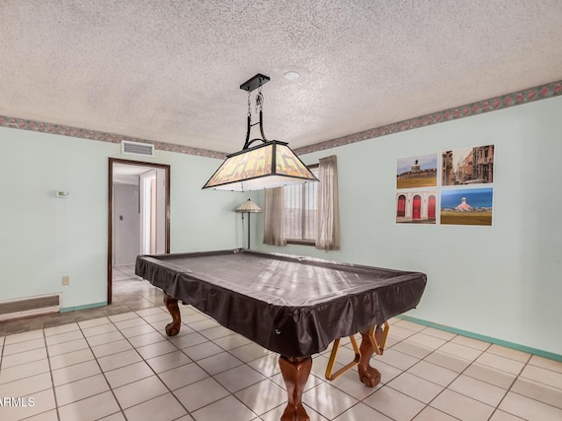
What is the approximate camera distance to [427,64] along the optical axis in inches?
92.9

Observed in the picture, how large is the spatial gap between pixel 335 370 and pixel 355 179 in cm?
264

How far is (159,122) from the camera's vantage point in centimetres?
386

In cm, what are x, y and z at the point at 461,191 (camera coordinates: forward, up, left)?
(322, 21, -200)

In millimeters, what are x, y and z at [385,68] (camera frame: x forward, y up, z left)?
(2423, 1181, -871)

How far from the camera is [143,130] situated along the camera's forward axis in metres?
4.22

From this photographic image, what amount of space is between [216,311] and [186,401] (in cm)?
74

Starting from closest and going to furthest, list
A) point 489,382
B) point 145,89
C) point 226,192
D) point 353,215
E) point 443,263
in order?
point 489,382 → point 145,89 → point 443,263 → point 353,215 → point 226,192

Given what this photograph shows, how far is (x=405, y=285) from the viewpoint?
2095 mm

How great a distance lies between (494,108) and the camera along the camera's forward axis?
119 inches

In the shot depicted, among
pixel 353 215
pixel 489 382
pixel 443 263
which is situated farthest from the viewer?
pixel 353 215

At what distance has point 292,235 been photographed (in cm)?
533

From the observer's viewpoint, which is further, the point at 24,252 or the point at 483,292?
the point at 24,252

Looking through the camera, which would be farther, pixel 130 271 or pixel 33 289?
pixel 130 271

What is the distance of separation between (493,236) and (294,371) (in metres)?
2.60

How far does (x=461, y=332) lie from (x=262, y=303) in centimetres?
283

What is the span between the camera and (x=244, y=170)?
2.46 m

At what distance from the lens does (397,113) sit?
3502 mm

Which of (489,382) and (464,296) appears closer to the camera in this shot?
(489,382)

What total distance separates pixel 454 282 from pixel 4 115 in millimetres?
5735

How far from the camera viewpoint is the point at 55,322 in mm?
3574

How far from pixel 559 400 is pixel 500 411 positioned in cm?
53

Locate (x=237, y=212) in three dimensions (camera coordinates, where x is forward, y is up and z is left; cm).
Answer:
(586, -4, 87)
